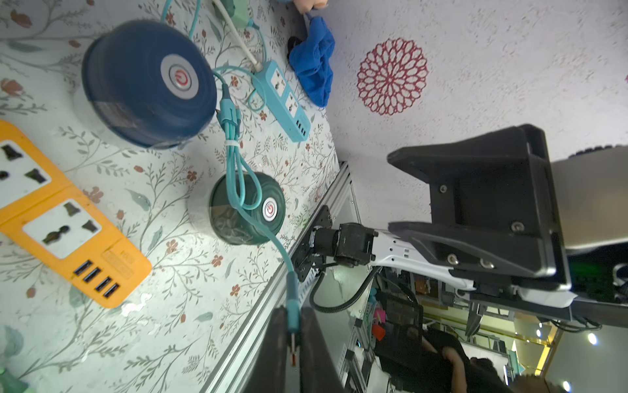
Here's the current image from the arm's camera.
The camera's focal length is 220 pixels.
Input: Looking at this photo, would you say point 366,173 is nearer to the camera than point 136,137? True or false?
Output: false
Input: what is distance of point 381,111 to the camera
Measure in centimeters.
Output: 62 centimeters
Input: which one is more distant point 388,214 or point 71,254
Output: point 388,214
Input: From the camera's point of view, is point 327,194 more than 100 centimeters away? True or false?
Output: false
